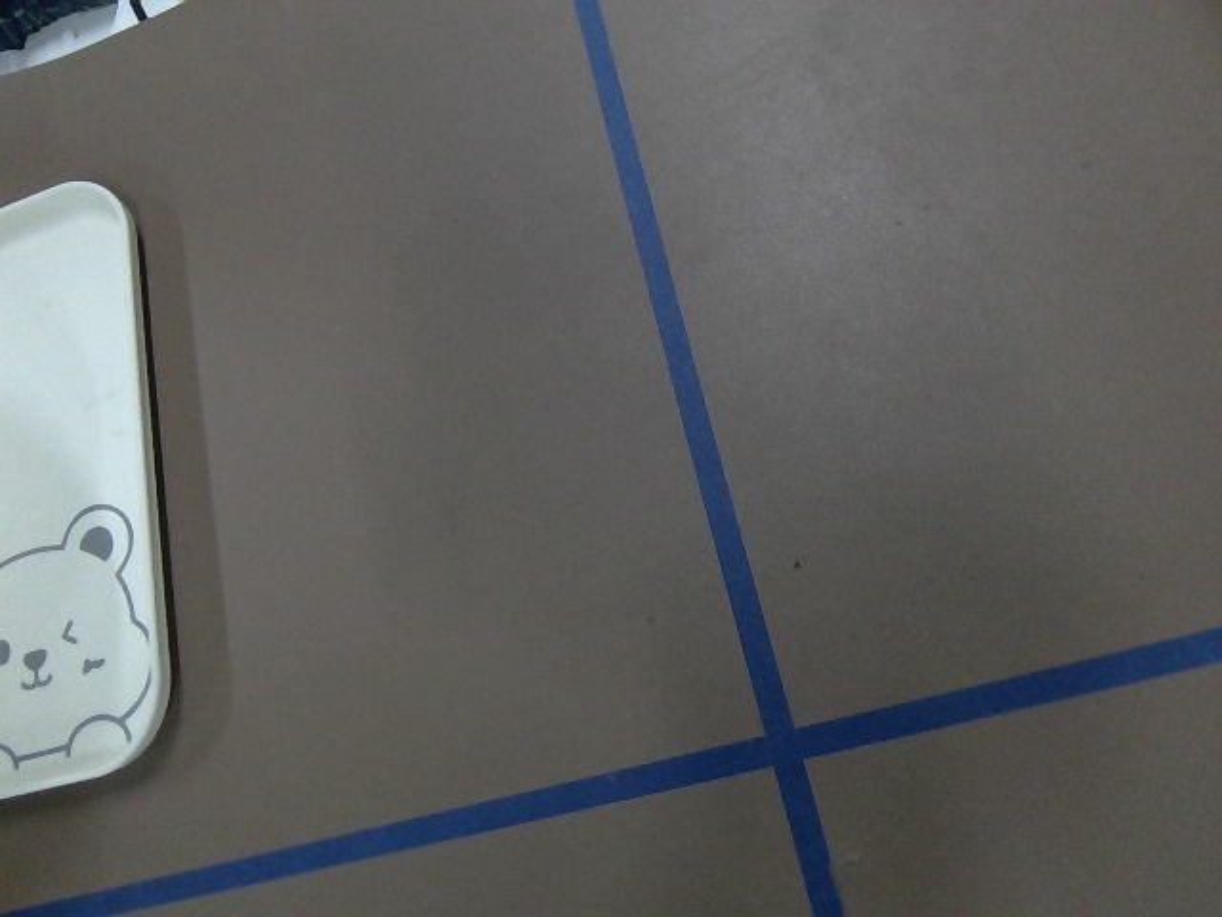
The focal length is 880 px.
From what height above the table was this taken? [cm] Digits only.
31.4
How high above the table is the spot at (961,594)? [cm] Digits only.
0.0
